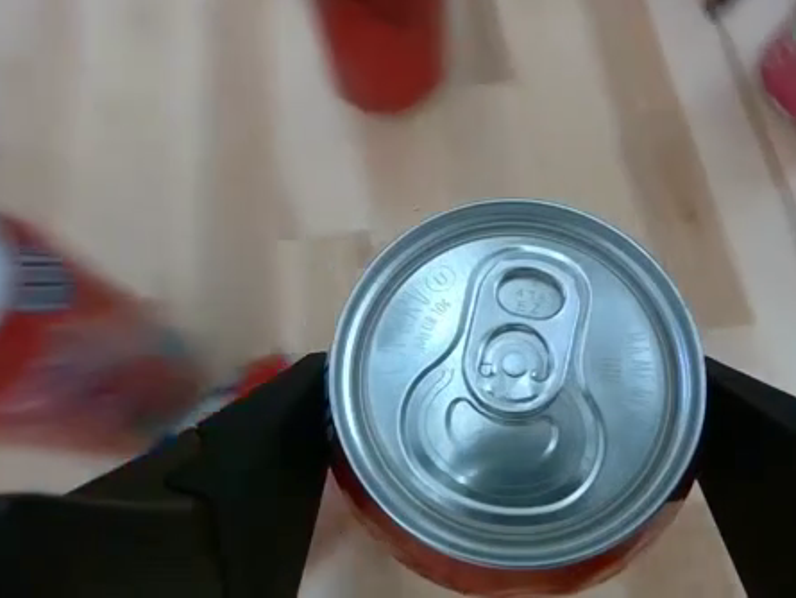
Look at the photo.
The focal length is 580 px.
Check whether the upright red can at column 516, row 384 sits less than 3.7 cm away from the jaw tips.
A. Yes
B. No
A. Yes

